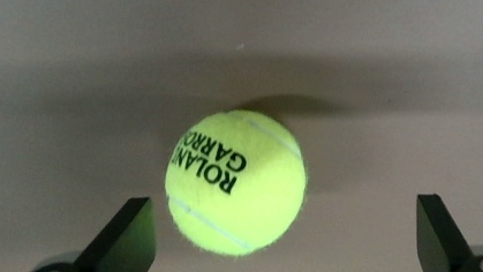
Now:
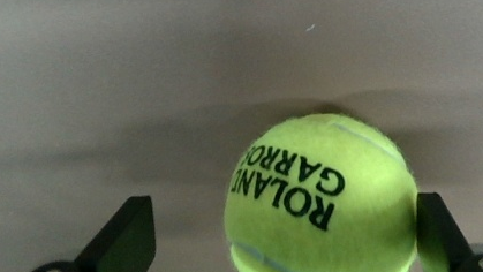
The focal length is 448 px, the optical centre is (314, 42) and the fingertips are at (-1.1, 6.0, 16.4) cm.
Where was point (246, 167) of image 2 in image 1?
[182, 146]
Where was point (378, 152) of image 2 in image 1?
[275, 143]
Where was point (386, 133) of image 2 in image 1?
[289, 127]
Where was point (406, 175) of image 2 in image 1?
[296, 162]
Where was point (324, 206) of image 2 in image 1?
[230, 178]
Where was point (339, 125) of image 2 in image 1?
[251, 121]
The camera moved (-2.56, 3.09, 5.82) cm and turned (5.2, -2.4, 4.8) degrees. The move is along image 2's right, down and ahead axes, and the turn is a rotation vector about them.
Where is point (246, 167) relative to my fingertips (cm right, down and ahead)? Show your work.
Same point in image 1: (182, 146)
Lens distortion: small
With the camera's turn undone = (182, 146) rotated by (-5.2, 2.4, -4.8) degrees = (210, 199)
Disparity in x = 210 − 246 = -36 px
Pixels from centre = 210 − 314 = -104 px
Depth = (focal length × move right − pixels from centre × move ahead) / disparity = (448 × (-2.56) − (-104) × 5.82) / (-36) = (-1146.88 − (-605.28)) / (-36) = -541.6 / (-36) = 15.0 cm
Right of the camera = (x − centre x) × depth / focal length = (246 − 314) × 15.0 / 448 = -2.3 cm
Down from the camera = (y − centre y) × depth / focal length = (167 − 42) × 15.0 / 448 = 4.2 cm
Offset = (right, down, depth) − fingertips = (-2.3, 4.2, 15.0) − (-1.1, 6.0, 16.4) = (-1.2, -1.8, -1.4) cm
If I closed now, would that point be between the fingertips? no
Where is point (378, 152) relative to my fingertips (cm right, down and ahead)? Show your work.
Same point in image 1: (275, 143)
Lens distortion: small
With the camera's turn undone = (275, 143) rotated by (-5.2, 2.4, -4.8) degrees = (304, 189)
Disparity in x = 304 − 378 = -74 px
Pixels from centre = 304 − 314 = -10 px
Depth = (focal length × move right − pixels from centre × move ahead) / disparity = (448 × (-2.56) − (-10) × 5.82) / (-74) = (-1146.88 − (-58.2)) / (-74) = -1088.68 / (-74) = 14.7 cm
Right of the camera = (x − centre x) × depth / focal length = (378 − 314) × 14.7 / 448 = 2.1 cm
Down from the camera = (y − centre y) × depth / focal length = (152 − 42) × 14.7 / 448 = 3.6 cm
Offset = (right, down, depth) − fingertips = (2.1, 3.6, 14.7) − (-1.1, 6.0, 16.4) = (3.2, -2.4, -1.7) cm
If I closed now, would that point be between the fingertips? no
